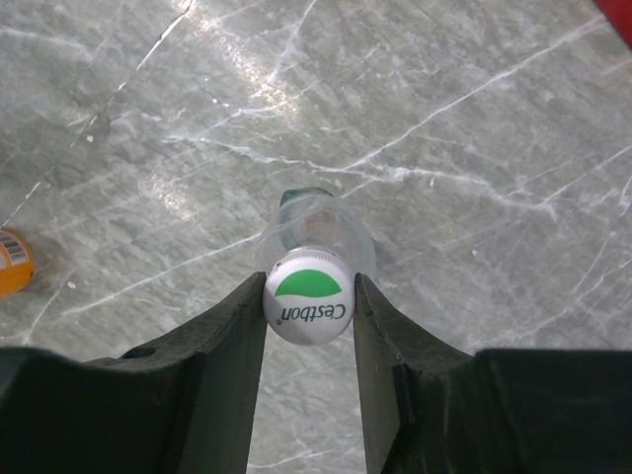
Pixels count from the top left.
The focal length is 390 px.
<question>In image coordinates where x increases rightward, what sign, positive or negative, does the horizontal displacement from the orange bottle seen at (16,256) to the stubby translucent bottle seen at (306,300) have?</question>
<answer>Positive</answer>
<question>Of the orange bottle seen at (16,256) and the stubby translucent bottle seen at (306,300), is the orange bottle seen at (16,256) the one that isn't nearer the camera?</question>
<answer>Yes</answer>
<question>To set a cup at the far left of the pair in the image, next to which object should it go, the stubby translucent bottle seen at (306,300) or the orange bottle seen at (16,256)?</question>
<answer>The orange bottle</answer>
